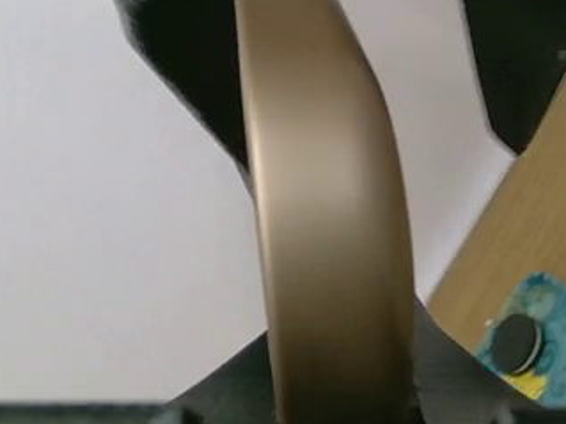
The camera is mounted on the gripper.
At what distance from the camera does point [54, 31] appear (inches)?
About 21.2 inches
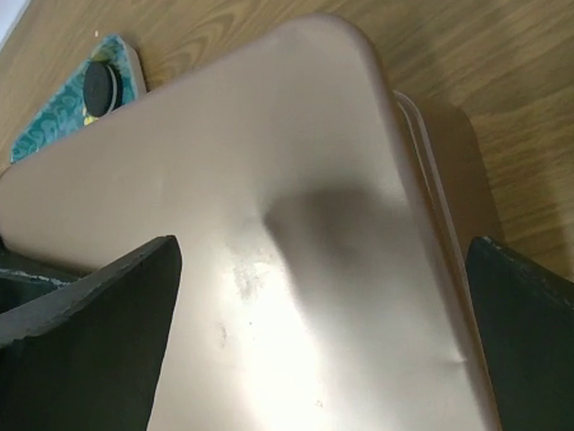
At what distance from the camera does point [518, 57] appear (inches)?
About 9.3 inches
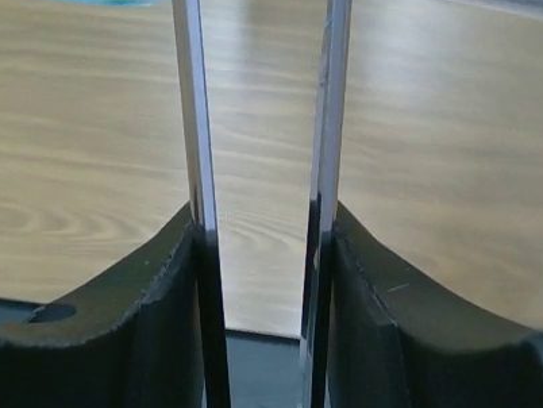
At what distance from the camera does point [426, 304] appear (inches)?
About 3.1 inches
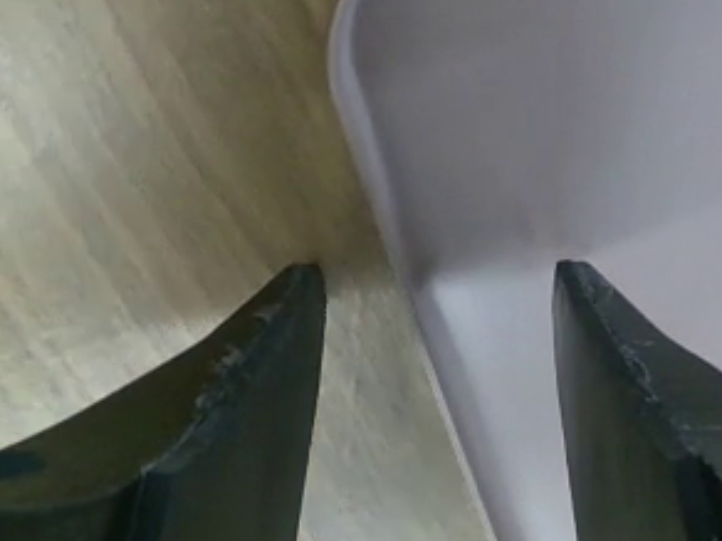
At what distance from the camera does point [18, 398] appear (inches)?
About 6.1 inches
